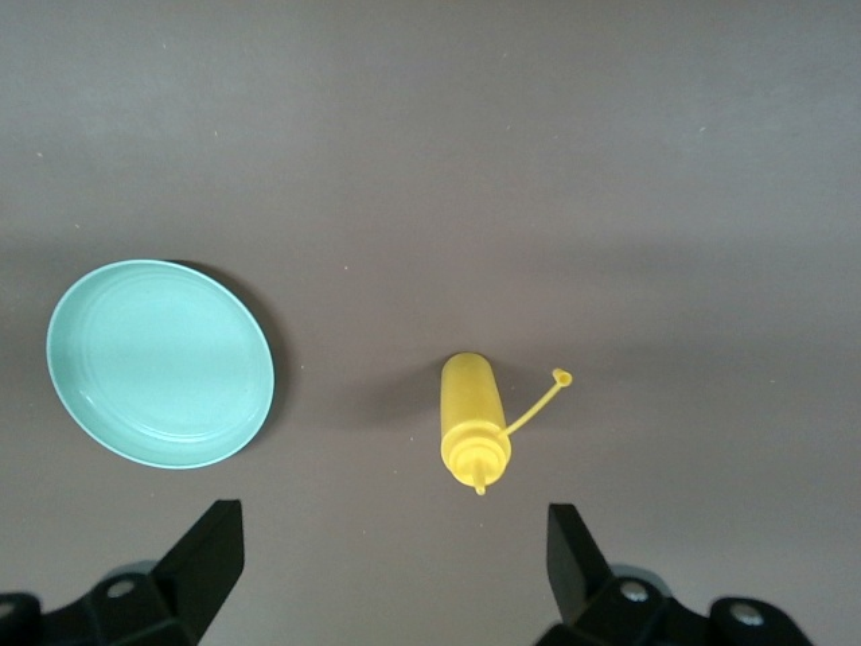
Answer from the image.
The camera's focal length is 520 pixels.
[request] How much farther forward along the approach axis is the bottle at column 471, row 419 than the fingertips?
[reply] The forward distance from the fingertips along the approach axis to the bottle at column 471, row 419 is 0.191 meters.
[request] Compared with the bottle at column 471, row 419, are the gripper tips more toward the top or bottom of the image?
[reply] The gripper tips are nearer the bottom of the image than the bottle at column 471, row 419.
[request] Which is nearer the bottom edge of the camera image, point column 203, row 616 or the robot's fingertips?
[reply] Point column 203, row 616 is nearer the bottom of the camera image than the robot's fingertips.
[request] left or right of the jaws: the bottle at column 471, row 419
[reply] To center on the bottle at column 471, row 419, the arm must translate right.
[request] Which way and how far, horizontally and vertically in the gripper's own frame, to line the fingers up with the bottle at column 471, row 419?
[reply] The sideways and vertical offset from the gripper's axis to the bottle at column 471, row 419 is 0.038 meters right and 0.027 meters down.
